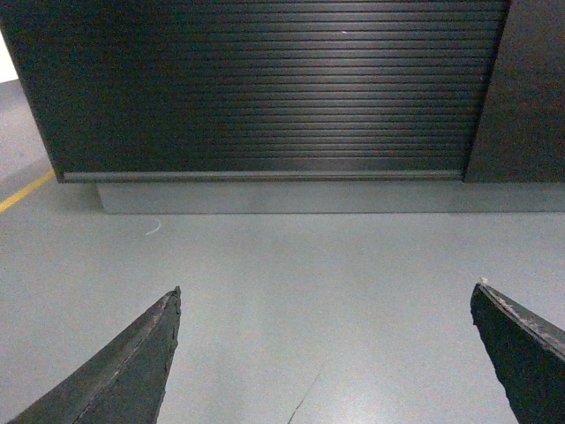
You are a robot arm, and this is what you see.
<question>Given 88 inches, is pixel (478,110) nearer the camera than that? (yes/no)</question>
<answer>yes</answer>
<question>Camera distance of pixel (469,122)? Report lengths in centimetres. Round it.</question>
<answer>~103 centimetres</answer>
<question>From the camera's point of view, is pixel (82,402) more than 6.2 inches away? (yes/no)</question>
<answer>no</answer>
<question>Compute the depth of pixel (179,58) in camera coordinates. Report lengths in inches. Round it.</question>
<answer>~37 inches</answer>
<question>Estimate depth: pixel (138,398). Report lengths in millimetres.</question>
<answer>~77 millimetres</answer>
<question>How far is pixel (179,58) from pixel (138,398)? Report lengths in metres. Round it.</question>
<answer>~1.03 metres</answer>
